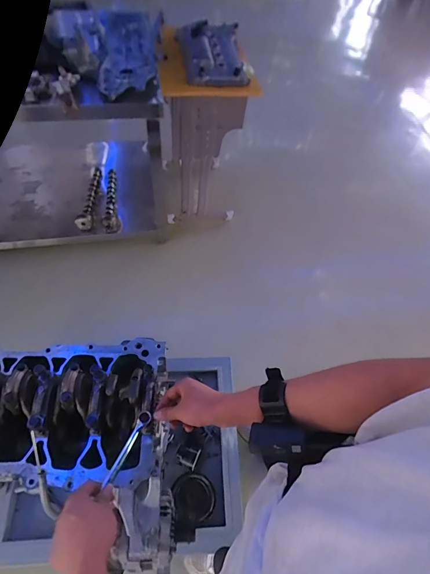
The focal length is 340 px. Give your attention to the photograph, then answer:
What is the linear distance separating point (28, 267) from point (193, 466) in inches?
52.25

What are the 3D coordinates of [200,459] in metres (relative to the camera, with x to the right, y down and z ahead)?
(-0.048, 0.564, 1.123)

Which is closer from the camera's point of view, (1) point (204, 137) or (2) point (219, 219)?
(1) point (204, 137)

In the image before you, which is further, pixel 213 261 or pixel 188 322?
pixel 188 322

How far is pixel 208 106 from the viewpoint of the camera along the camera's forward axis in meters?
1.332

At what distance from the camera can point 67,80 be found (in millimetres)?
1113

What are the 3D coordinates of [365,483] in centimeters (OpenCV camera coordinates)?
(11.9, 15.6, 27.1)

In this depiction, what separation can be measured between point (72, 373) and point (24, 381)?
3.02 inches

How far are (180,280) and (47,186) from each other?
882 mm

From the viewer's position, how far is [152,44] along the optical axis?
126.3 cm

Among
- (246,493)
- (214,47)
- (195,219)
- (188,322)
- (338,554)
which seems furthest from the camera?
(188,322)

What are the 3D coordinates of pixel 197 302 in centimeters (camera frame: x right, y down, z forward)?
(-11.4, 10.2, 228.2)

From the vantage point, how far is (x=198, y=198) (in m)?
1.741

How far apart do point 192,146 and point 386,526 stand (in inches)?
60.23

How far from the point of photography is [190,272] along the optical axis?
6.941 feet

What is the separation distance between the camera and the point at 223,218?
1.872 metres

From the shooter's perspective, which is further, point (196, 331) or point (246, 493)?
point (196, 331)

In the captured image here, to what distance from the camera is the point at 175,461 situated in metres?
1.105

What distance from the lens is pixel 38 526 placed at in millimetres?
1021

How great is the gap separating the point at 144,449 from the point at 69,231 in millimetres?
1436

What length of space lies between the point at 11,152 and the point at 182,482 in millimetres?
1865

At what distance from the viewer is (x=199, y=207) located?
5.849ft

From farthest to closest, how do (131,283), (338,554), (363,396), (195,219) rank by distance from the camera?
1. (131,283)
2. (195,219)
3. (363,396)
4. (338,554)
